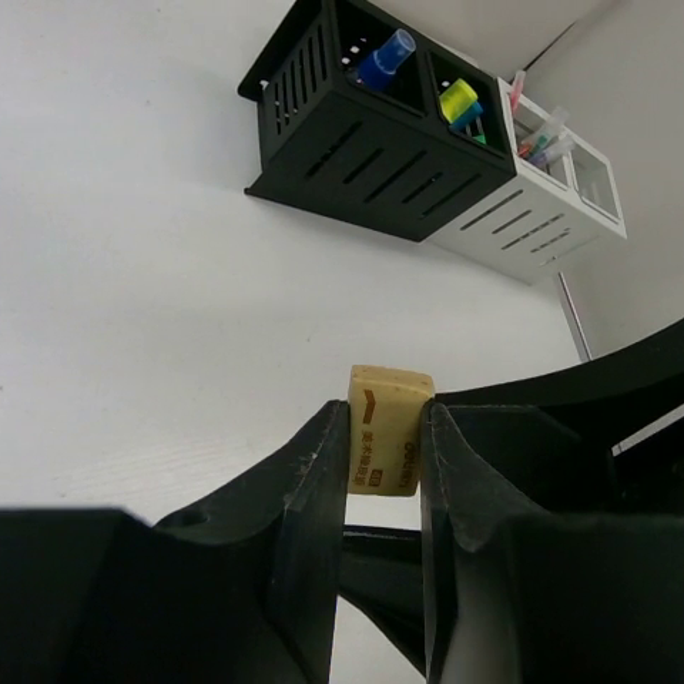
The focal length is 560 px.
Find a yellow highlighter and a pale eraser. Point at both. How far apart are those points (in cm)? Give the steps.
Yellow highlighter: pixel (456, 100), depth: about 47.2 cm
Pale eraser: pixel (388, 453), depth: about 14.4 cm
Difference across the image: about 24.5 cm
Depth difference = 47.2 - 14.4 = 32.8 cm
Distance = sqrt(difference across the image^2 + depth difference^2) = sqrt(24.5^2 + 32.8^2) = 40.9 cm
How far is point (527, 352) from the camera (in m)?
0.62
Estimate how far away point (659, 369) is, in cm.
16.0
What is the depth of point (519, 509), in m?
0.08
